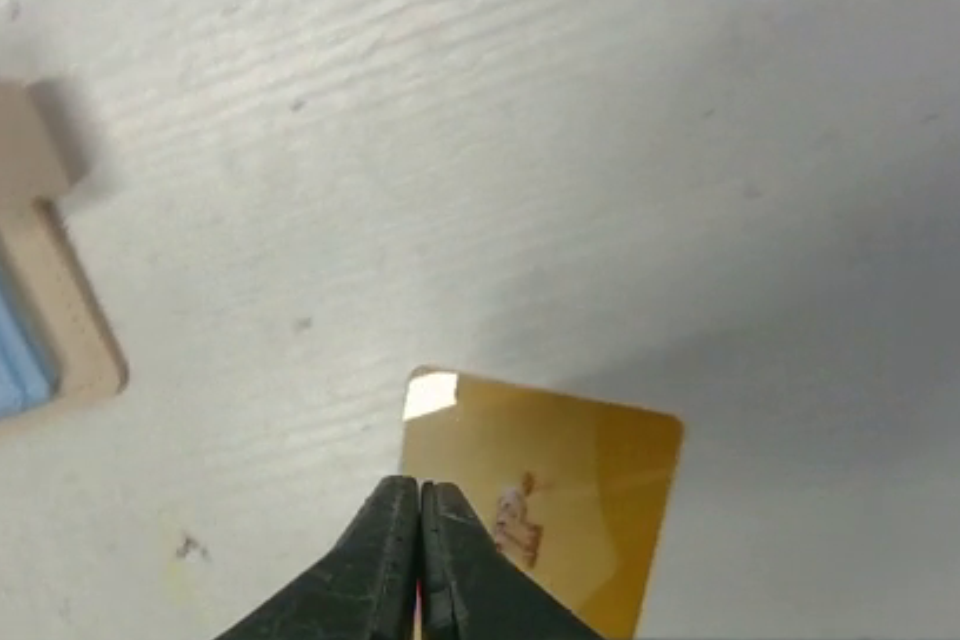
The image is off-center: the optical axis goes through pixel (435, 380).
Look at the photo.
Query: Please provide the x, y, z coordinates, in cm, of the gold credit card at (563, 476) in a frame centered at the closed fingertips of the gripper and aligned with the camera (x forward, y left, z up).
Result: (3.4, -2.8, 0.0)
